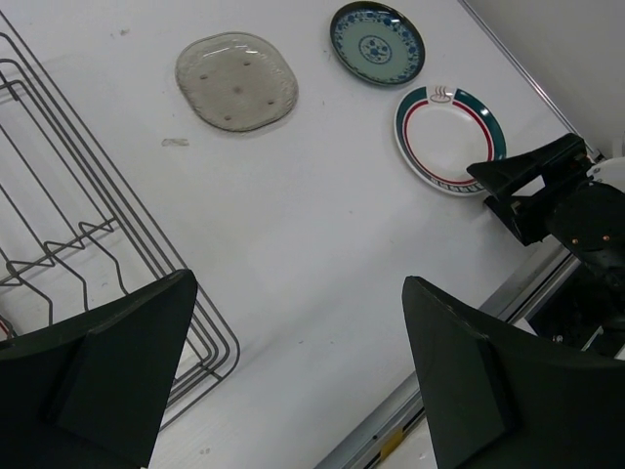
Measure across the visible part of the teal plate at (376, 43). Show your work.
Physical span ≈ 15.0 cm
Edge pixels: (332, 21), (421, 66)
Span in pixels = √((421 - 332)² + (66 - 21)²) = 100 px
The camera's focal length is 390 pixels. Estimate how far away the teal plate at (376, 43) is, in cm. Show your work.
Depth = focal length × physical span / span in pixels = 390 × 15.0 / 100 = 58.5 cm
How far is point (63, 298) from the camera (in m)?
0.38
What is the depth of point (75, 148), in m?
0.42
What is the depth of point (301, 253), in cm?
45.4
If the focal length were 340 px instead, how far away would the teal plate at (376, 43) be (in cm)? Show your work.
Depth = focal length × physical span / span in pixels = 340 × 15.0 / 100 = 51.0 cm
